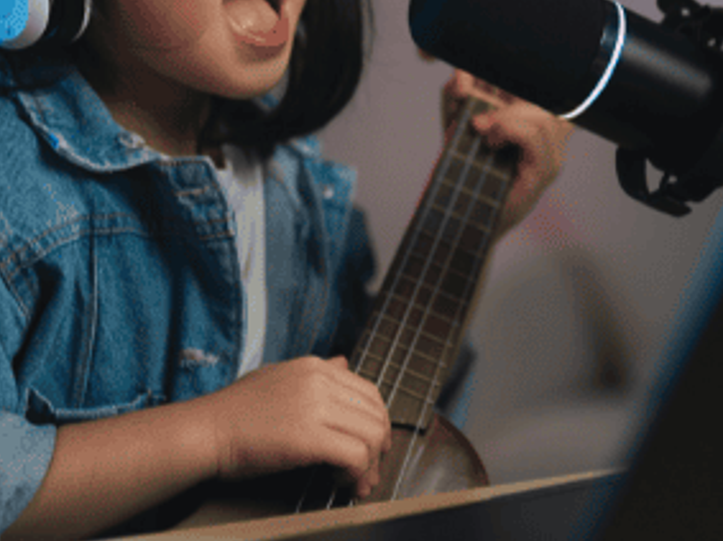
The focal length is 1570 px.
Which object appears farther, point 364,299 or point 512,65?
point 364,299

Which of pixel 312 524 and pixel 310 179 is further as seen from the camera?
pixel 310 179

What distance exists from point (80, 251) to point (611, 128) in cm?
50

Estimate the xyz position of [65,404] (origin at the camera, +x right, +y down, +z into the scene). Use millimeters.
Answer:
(-178, 80, 965)

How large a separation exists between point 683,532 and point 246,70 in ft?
2.19

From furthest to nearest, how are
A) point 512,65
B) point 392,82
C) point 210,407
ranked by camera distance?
point 392,82, point 210,407, point 512,65

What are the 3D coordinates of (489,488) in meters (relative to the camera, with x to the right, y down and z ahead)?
(0.06, 0.10, 0.69)

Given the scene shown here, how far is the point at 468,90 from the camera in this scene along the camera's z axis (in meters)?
1.03

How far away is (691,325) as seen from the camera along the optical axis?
0.34m

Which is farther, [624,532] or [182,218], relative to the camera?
[182,218]

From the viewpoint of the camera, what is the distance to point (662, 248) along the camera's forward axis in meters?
2.25

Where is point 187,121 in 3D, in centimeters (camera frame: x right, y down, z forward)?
(-12, -10, 107)

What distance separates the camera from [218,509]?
831 mm

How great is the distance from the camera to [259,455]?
31.9 inches

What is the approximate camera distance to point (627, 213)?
2312 mm

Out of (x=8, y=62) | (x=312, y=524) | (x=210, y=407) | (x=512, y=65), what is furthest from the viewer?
(x=8, y=62)

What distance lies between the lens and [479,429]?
217 cm

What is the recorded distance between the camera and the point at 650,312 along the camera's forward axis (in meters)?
2.25

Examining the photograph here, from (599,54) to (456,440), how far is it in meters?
0.39

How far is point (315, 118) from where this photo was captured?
1.15m

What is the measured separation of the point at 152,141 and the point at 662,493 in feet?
2.41

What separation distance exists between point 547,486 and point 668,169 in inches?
7.3

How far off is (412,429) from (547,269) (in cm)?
144
